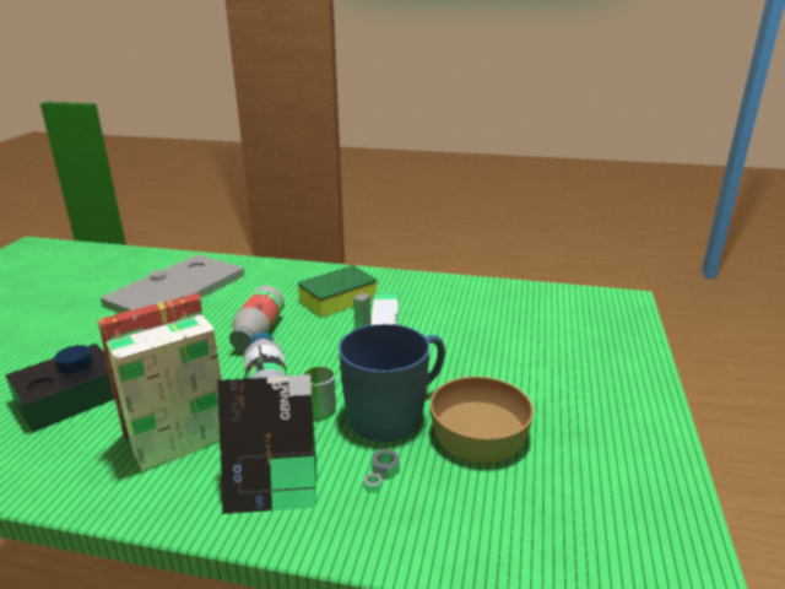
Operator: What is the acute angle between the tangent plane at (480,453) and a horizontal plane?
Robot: 76 deg
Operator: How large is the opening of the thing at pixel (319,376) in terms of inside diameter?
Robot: 0.03 metres
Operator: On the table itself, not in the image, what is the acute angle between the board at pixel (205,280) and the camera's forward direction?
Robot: 32 deg
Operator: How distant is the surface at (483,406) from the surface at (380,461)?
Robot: 0.14 metres
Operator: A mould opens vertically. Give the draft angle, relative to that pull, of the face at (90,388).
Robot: 0 deg
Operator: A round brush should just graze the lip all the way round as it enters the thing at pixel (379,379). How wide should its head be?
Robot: 0.09 metres
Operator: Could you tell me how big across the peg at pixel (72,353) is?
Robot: 0.04 metres
